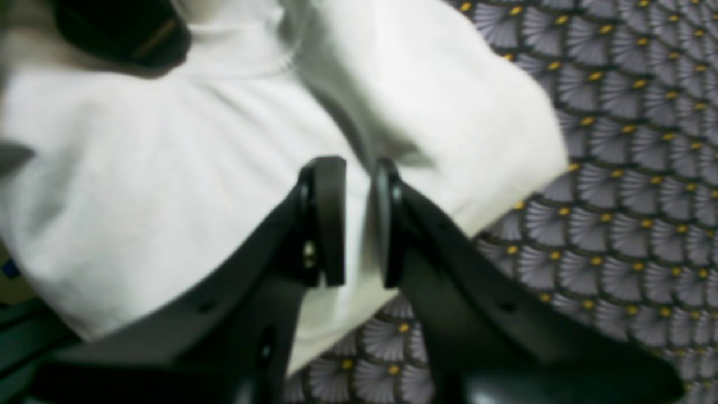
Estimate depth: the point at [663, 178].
That's 0.184 m.
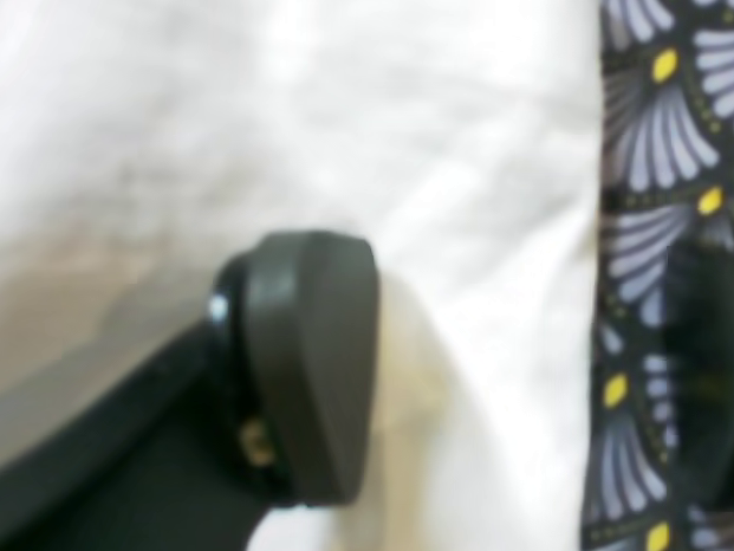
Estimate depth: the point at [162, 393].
That's 0.082 m.
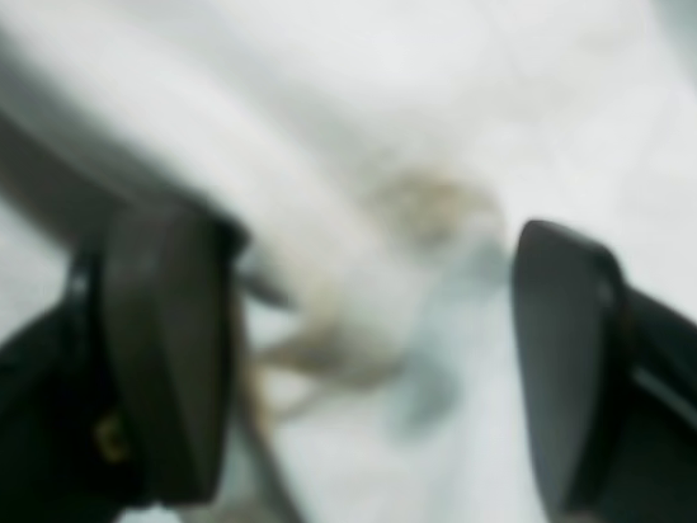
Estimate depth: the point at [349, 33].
That's 0.126 m.
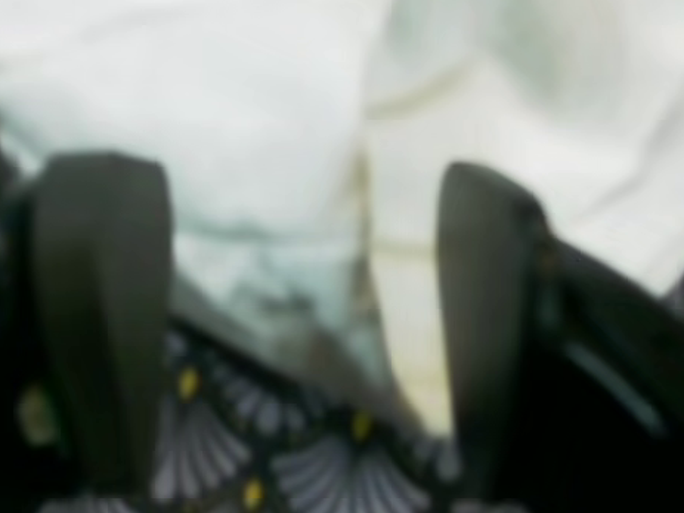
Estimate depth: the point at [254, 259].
That's 0.138 m.
